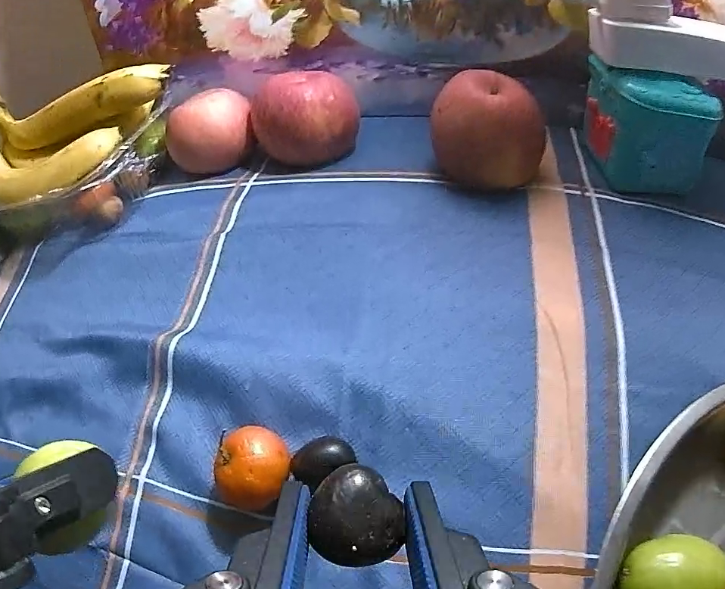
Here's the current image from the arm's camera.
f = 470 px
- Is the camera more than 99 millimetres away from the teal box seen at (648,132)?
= yes
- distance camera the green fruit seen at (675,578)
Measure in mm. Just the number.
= 123
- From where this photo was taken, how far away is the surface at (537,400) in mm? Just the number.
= 205
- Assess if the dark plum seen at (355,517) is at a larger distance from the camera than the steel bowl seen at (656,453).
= no
